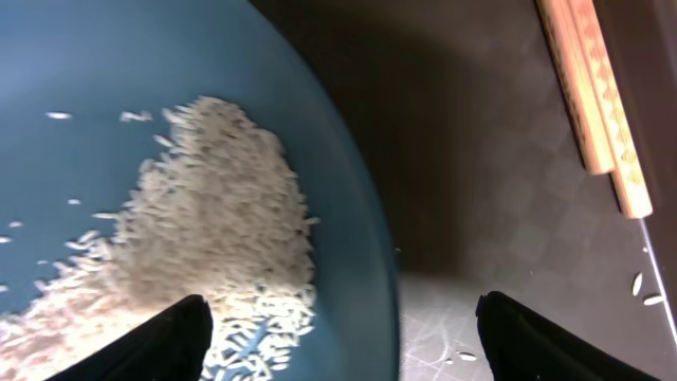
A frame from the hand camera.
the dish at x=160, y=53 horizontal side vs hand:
left
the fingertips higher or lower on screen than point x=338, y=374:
higher
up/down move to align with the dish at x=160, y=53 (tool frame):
64 millimeters up
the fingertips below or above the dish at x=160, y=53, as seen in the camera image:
below
